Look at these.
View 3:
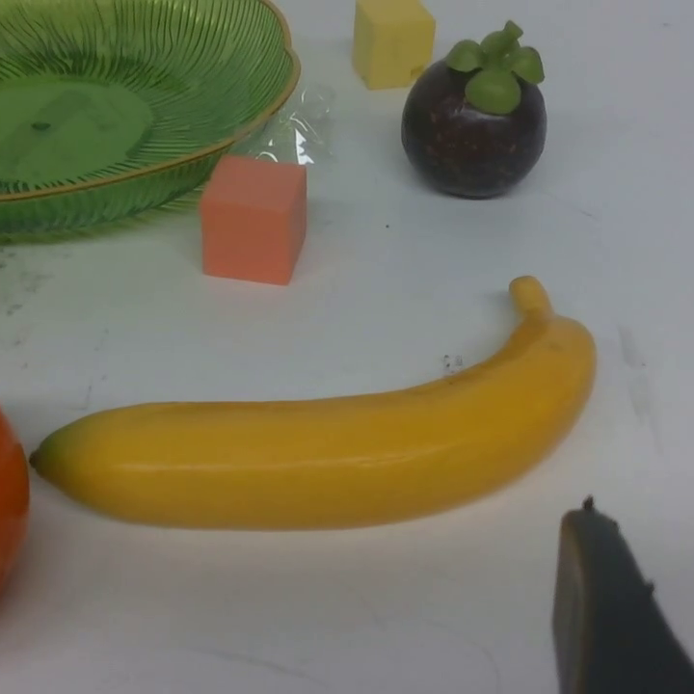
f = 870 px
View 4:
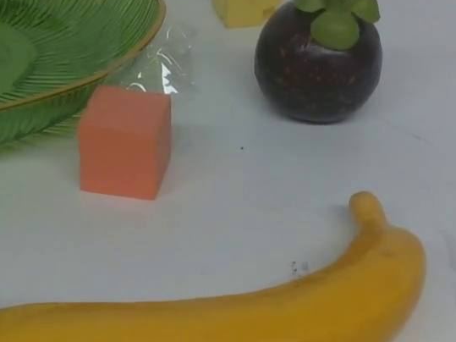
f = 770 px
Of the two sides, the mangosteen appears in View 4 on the right.
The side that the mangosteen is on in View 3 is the right.
